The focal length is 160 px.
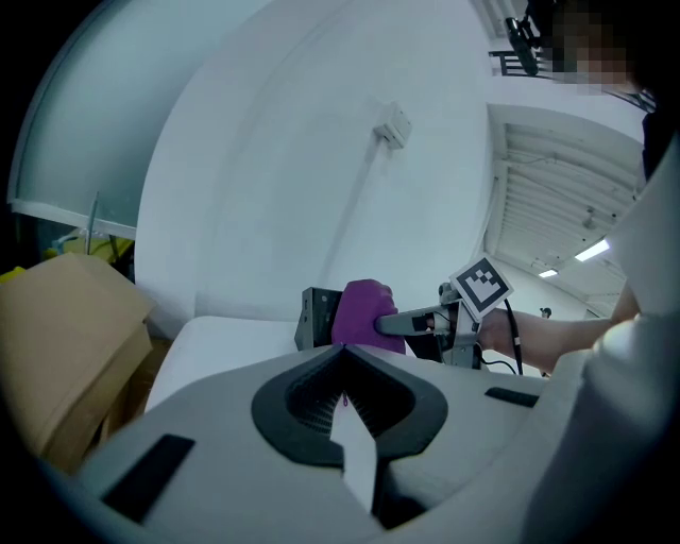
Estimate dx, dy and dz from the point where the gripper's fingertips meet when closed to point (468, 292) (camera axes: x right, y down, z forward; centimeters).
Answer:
(14.7, -2.7, 5.7)

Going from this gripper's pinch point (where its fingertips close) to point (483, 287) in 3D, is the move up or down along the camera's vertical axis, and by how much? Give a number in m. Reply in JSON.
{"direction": "up", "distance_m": 0.033}

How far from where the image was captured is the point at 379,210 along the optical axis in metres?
0.394

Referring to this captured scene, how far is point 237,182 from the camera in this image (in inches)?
7.59

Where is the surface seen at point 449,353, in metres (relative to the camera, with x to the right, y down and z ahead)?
(0.145, 0.110, 0.178)

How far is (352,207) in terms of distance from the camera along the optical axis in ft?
1.115

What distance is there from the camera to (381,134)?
0.301 meters

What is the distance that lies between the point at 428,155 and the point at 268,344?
2.236 feet

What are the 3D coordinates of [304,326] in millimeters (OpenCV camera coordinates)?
(-54, 81, 223)

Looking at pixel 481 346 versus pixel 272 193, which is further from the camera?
pixel 272 193

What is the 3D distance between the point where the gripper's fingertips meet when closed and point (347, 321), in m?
0.127

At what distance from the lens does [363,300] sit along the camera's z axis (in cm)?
25.2

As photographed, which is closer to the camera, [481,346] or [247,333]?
[481,346]

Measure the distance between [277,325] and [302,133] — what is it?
34.6 centimetres

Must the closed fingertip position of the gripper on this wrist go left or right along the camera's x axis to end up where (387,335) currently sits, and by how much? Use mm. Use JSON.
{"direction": "right", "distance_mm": 63}

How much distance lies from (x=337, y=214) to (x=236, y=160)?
0.679 feet

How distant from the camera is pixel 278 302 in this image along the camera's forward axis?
31.3cm

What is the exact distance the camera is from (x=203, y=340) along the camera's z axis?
0.174 metres

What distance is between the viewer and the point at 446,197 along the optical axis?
2.002 feet

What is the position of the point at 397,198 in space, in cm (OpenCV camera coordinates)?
(15.8, -20.8, 41.7)

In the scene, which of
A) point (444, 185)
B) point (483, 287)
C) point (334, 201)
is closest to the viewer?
point (483, 287)

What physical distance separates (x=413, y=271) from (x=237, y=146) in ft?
2.232

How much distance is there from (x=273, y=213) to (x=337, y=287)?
23.1 cm

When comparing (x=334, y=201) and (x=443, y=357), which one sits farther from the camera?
(x=334, y=201)

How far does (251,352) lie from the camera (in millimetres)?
200

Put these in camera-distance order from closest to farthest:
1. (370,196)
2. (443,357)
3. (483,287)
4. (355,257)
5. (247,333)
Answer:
(483,287) → (443,357) → (247,333) → (370,196) → (355,257)

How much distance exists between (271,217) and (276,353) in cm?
21.9
